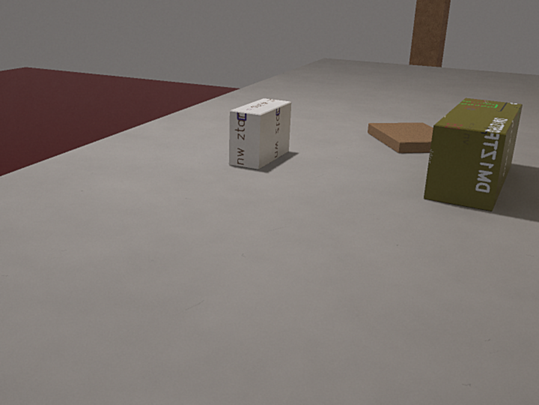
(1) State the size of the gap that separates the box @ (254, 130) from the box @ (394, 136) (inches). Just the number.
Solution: 4
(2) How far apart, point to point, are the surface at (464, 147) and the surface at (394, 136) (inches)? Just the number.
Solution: 7
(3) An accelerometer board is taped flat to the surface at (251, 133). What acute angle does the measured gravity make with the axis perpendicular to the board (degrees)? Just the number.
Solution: 90
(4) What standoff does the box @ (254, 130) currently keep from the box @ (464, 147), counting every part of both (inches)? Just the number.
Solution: 5
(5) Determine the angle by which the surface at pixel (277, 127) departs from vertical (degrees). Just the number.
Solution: 0
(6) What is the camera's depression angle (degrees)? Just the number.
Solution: 20
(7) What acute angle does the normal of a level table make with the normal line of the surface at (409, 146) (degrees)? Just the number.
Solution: 89
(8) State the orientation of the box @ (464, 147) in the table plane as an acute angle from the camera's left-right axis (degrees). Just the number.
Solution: 63
